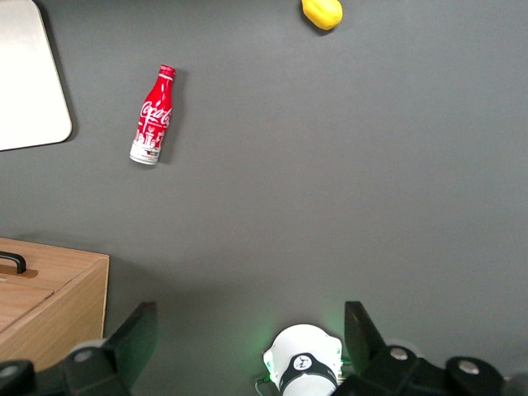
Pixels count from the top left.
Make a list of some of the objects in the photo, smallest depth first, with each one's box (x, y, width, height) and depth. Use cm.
wooden box: [0, 238, 109, 132], 54.1 cm
red coca-cola bottle: [130, 64, 46, 101], 60.0 cm
white rectangular board: [0, 0, 72, 150], 63.3 cm

